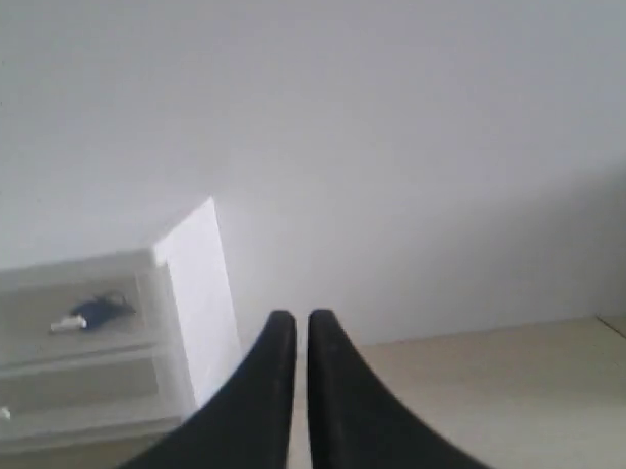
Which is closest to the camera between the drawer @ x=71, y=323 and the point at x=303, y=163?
drawer @ x=71, y=323
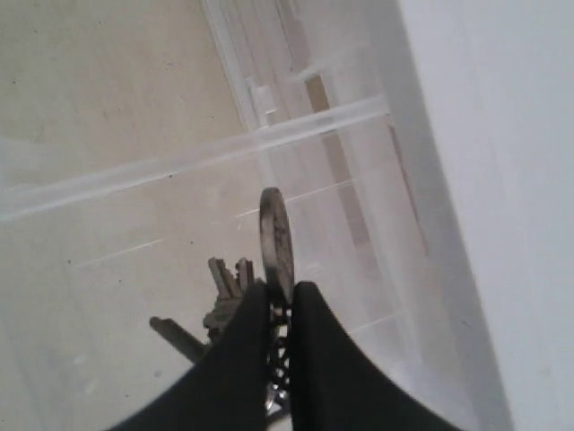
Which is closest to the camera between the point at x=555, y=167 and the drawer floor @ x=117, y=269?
point at x=555, y=167
